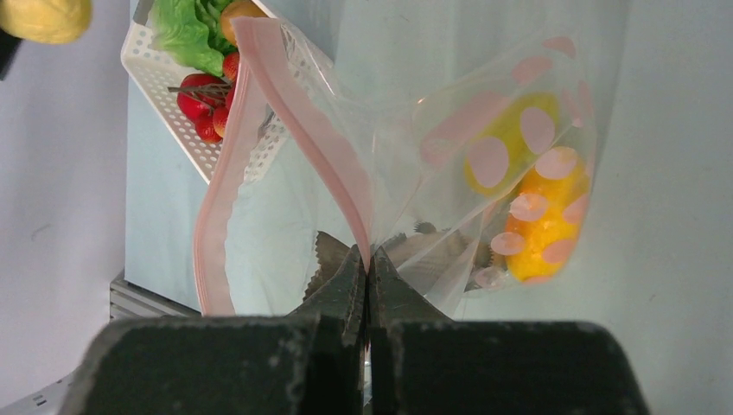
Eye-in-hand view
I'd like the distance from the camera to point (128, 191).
716 mm
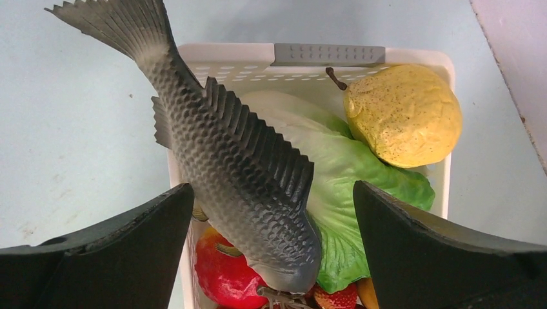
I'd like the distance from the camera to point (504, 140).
358 mm
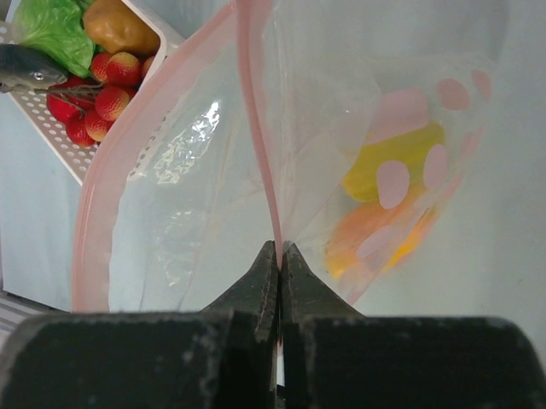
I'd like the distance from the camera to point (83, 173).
461 mm
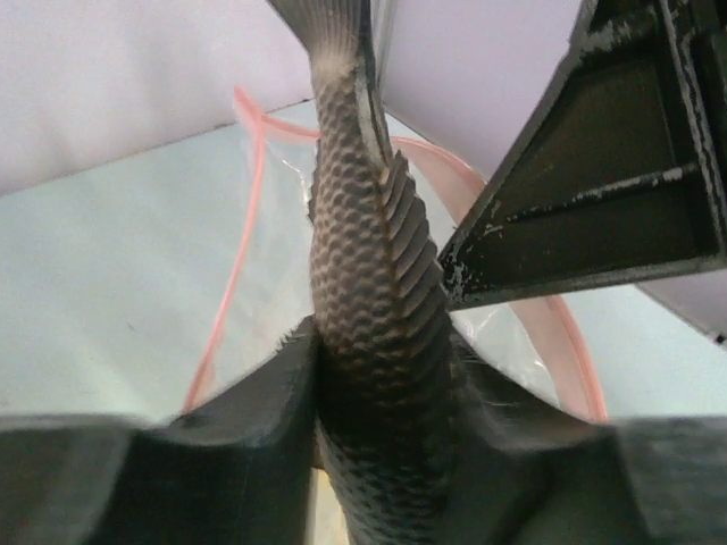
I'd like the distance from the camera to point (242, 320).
472 mm
